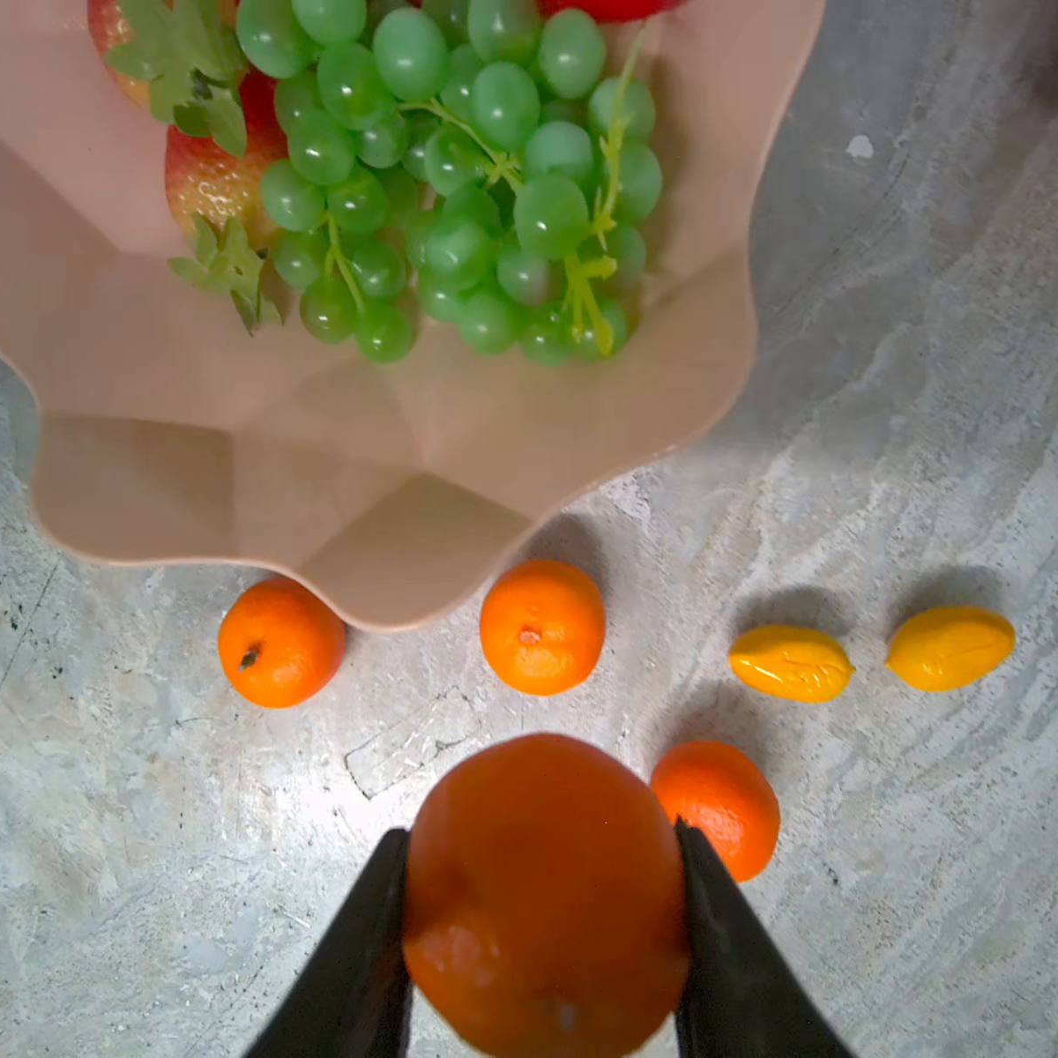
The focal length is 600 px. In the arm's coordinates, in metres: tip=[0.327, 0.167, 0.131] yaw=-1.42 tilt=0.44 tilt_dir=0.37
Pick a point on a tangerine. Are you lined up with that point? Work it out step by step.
Tangerine: at (540, 915)
Spot straight below the gripper: (535, 861)
Error right in the image ≈ 0.003 m
Error up in the image ≈ 0.008 m, ignoring height (the point only appears below the landing spot because of the viewpoint)
Image right, in the arm's axes = (cos(yaw), sin(yaw)) = (cos(-1.42), sin(-1.42)) = (0.150, -0.989)
Image up, in the arm's axes = (-sin(yaw), cos(yaw)) = (0.989, 0.150)
Move = error right · image right + error up · image up = 0.003 · (0.150, -0.989) + 0.008 · (0.989, 0.150) = (0.008, -0.002) m
New position = tip + move = (0.327, 0.167) + (0.008, -0.002) = (0.335, 0.165) m
Distance to move = √(0.008² + (-0.002)²) = 0.008 m
Lined up (within 0.02 m)? 0.008 < 0.02, so yes
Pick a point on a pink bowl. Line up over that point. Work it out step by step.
Pink bowl: at (221, 439)
Spot straight below the gripper: (535, 861)
Error right in the image ≈ -0.113 m
Error up in the image ≈ 0.073 m
Image right, in the arm's axes = (cos(yaw), sin(yaw)) = (cos(-1.42), sin(-1.42)) = (0.150, -0.989)
Image up, in the arm's axes = (-sin(yaw), cos(yaw)) = (0.989, 0.150)
Move = error right · image right + error up · image up = -0.113 · (0.150, -0.989) + 0.073 · (0.989, 0.150) = (0.055, 0.123) m
New position = tip + move = (0.327, 0.167) + (0.055, 0.123) = (0.382, 0.290) m
Distance to move = √(0.055² + 0.123²) = 0.135 m
Lined up already (within 0.02 m)? 0.135 ≥ 0.02, so no
